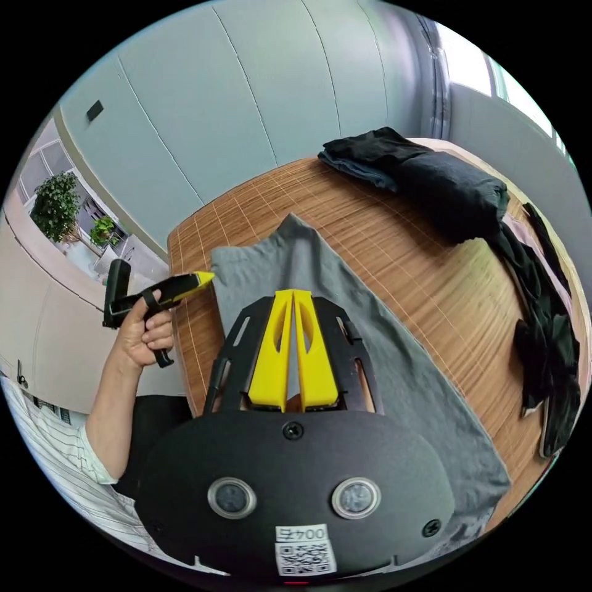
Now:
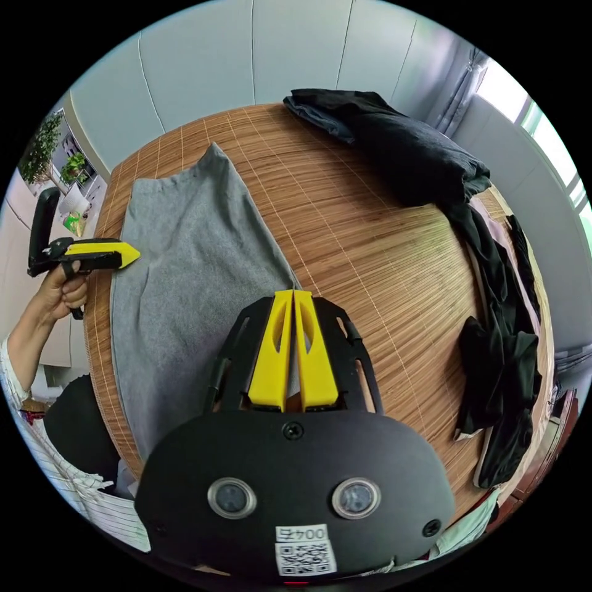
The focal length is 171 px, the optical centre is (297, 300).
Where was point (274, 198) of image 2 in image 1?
[364, 262]
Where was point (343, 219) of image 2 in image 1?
[421, 271]
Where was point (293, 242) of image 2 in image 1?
[397, 301]
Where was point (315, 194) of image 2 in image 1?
[393, 252]
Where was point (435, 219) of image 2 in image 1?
[478, 246]
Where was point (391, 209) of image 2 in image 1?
[448, 251]
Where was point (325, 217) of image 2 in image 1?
[409, 272]
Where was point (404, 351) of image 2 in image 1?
[482, 360]
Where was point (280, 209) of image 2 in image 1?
[374, 272]
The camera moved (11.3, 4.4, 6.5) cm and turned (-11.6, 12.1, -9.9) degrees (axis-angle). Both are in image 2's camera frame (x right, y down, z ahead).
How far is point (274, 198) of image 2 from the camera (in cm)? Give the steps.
Match in image 1: (364, 262)
Lens distortion: too large to triangulate
Depth: about 23.6 cm
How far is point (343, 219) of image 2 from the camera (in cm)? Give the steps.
Match in image 1: (421, 271)
Lens distortion: too large to triangulate
Depth: about 23.5 cm
